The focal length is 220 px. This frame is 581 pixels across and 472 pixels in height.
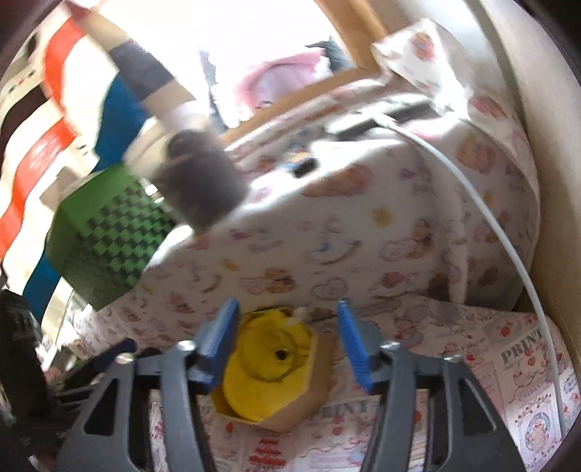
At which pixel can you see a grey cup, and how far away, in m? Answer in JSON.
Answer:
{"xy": [203, 181], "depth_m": 0.174}

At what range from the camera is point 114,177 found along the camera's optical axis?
21.2cm

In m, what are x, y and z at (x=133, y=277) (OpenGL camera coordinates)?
(-0.176, -0.037, -0.206)

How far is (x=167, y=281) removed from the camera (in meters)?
0.216

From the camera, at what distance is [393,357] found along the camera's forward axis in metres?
0.067

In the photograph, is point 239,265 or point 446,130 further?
point 239,265

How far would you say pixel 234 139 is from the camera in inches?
10.48

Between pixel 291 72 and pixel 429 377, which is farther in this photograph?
pixel 291 72

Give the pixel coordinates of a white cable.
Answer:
[503,237]

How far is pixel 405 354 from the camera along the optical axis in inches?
2.67

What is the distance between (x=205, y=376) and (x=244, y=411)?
130mm

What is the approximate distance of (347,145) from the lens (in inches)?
5.85

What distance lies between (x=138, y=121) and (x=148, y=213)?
127mm

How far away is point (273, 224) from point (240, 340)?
0.137 m

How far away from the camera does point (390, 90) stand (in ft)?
0.595

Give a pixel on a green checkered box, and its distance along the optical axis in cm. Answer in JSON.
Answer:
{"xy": [105, 232], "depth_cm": 18.6}

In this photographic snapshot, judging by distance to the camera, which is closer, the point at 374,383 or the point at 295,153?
the point at 374,383

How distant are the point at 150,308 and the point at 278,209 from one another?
0.238 meters

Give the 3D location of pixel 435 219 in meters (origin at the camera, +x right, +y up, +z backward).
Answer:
(0.115, 0.019, -0.146)

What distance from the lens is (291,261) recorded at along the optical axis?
0.591ft
